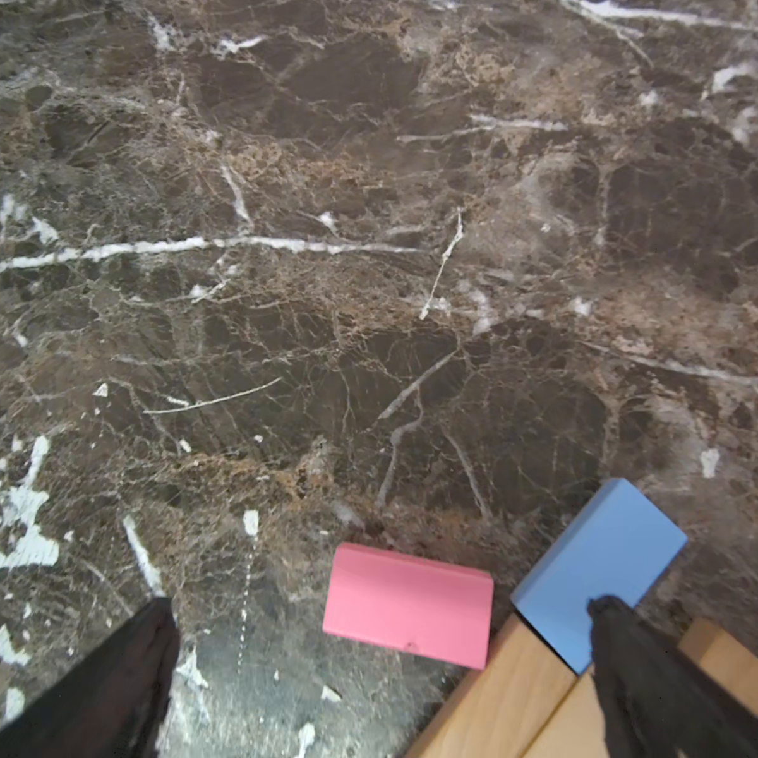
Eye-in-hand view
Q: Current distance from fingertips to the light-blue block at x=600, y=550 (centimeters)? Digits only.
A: 10.0
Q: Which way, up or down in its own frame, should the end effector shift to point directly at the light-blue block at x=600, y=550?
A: down
